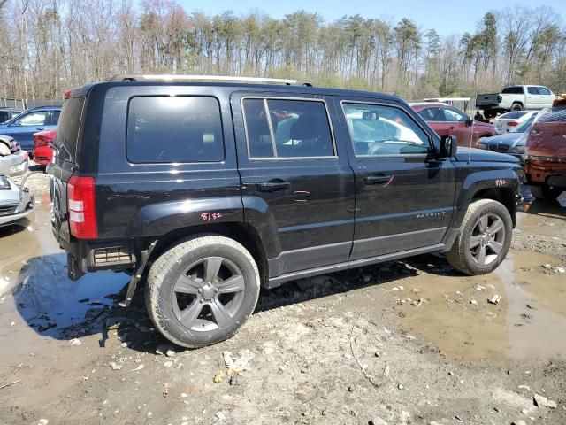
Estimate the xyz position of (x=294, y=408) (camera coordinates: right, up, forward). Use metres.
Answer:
(0.07, -1.20, 2.86)

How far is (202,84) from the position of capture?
11.4ft

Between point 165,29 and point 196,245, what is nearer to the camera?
point 196,245

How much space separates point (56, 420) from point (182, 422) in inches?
29.9

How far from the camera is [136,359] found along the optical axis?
3.43 m

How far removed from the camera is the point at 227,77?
3.72 meters

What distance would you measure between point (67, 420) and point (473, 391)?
2527 mm

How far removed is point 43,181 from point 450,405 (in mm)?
11292

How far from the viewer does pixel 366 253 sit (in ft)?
13.9

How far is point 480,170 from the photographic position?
4.81m

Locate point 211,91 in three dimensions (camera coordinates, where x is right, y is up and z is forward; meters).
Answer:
(-0.53, 0.90, 3.47)

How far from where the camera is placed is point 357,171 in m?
3.97

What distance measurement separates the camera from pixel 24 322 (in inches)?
159

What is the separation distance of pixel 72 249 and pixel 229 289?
115 cm

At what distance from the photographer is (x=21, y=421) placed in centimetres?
276

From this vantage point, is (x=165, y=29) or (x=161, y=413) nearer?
(x=161, y=413)

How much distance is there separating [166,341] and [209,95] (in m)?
1.92

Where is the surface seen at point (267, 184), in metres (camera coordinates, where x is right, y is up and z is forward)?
(-0.12, 0.21, 3.54)

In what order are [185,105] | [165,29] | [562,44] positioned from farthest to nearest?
1. [562,44]
2. [165,29]
3. [185,105]

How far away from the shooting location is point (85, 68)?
1567 inches

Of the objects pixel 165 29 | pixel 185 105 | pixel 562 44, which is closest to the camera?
pixel 185 105

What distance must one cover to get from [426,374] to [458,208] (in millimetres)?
2013
